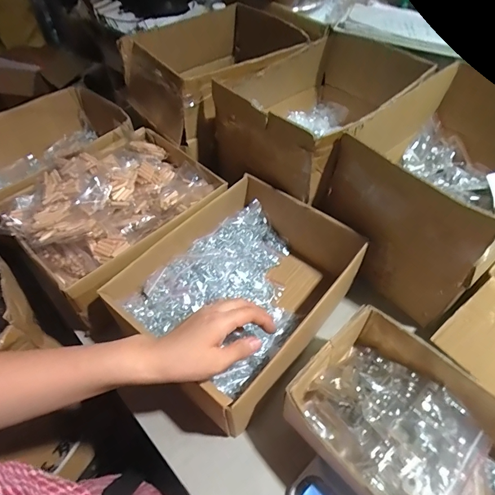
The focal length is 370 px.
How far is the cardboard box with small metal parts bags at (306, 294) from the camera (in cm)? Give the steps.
Edge pixels: (345, 224), (183, 391)
True size ~ 35.3 cm
Size in the image = sqrt((345 - 183)**2 + (391 - 224)**2) = 233 px
Distance from the camera = focal length * true size / size in the image = 370 * 35.3 / 233 = 56.1 cm
